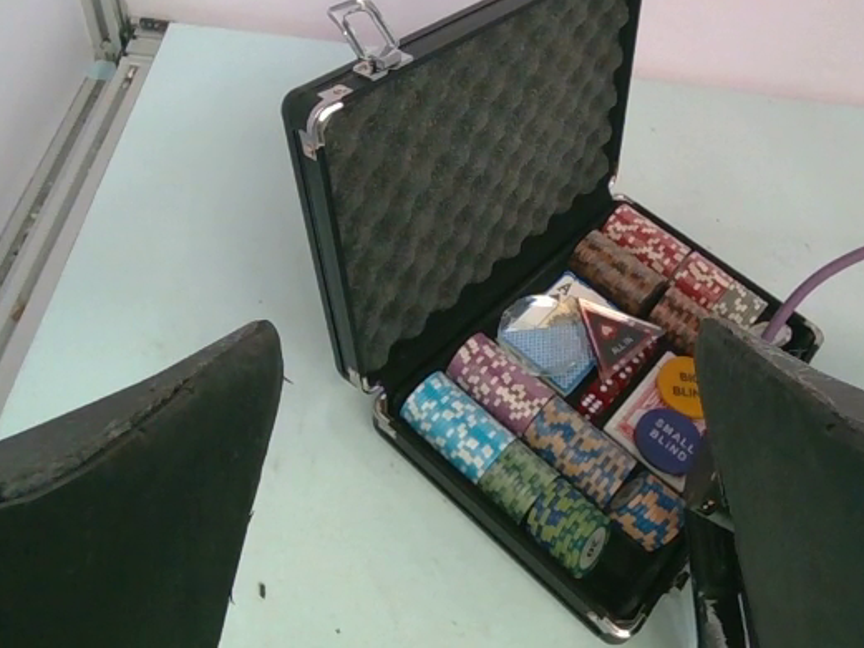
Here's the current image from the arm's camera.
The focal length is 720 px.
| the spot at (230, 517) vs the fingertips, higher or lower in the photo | Lower. |
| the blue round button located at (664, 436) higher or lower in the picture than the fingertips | Lower. |
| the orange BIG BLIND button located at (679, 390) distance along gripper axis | 6.5 inches. |
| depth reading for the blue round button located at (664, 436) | 18.9 inches. |
